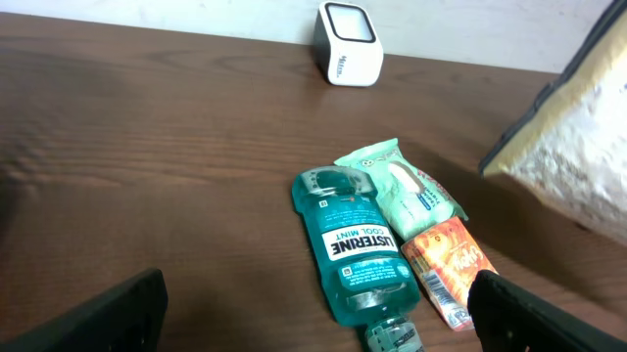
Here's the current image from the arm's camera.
- Fingertips to the snack packet located at (x=447, y=259): how far? Report lengths in cm. Number only.
= 17.6
- Tell me the along-axis distance from the gripper's tips to the barcode located at (x=436, y=287). Report lengths in cm. Number only.
= 10.7
- How far laterally do the gripper fingers have to travel to be aligned with the blue mouthwash bottle located at (x=368, y=282)? Report lengths in cm. Number only. Count right as positive.
= 3.6
- Give the lateral move that would center the gripper on the barcode located at (x=436, y=287). Report lengths in cm. Number only. Use signs: + is right.
= 9.2
- Along the gripper's axis, how far is the blue mouthwash bottle located at (x=368, y=282) ahead of the jaws? Report lengths in cm. Number only.
= 8.9
